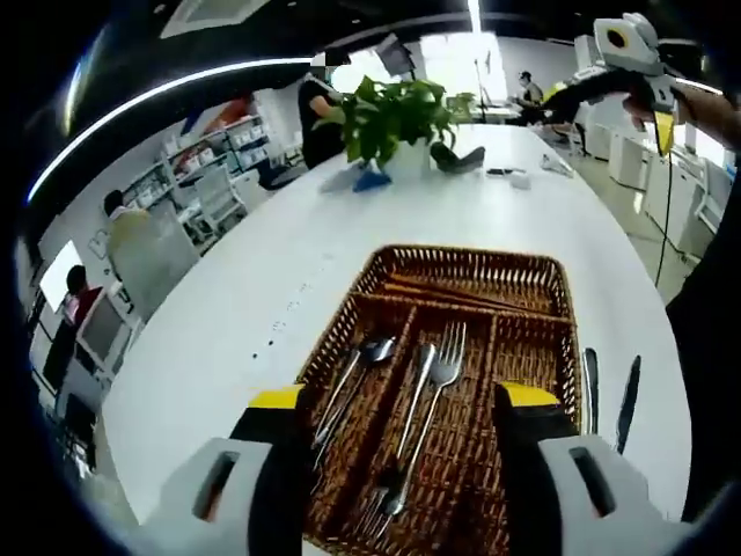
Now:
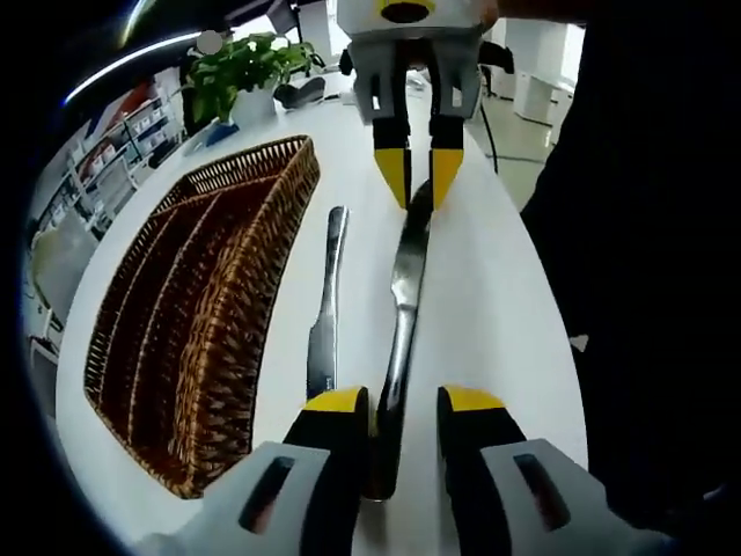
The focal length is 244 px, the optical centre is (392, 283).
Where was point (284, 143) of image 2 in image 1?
[532, 259]
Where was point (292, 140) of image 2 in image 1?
[542, 261]
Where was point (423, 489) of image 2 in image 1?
out of view
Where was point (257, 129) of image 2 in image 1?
[419, 189]
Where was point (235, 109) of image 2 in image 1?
[393, 160]
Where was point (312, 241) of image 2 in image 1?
hidden
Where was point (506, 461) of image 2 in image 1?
on the gripper
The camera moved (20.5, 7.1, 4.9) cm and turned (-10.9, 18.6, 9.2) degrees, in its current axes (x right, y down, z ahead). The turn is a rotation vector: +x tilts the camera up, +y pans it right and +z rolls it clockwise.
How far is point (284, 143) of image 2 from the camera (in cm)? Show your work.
Match in image 1: (532, 259)
Lens distortion: too large to triangulate
Depth ≈ 24.7 cm
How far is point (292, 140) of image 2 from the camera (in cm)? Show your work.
Match in image 1: (542, 261)
Lens distortion: too large to triangulate
Depth ≈ 24.6 cm
